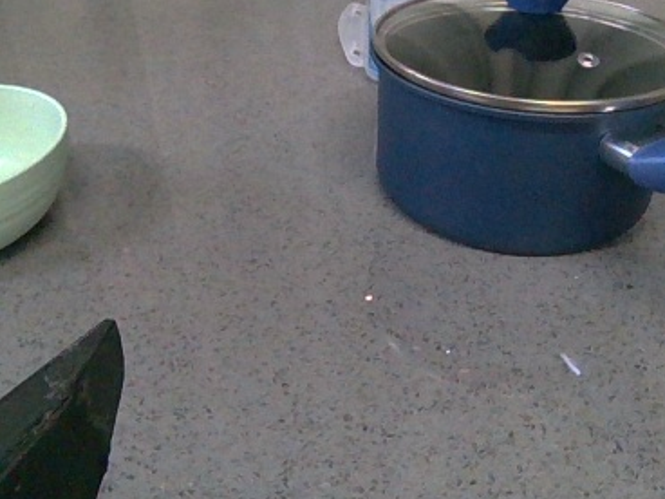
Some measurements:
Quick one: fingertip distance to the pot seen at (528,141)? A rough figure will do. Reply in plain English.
It measures 247 mm.
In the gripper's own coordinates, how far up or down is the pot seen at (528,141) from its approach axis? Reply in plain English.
Go 82 mm down.
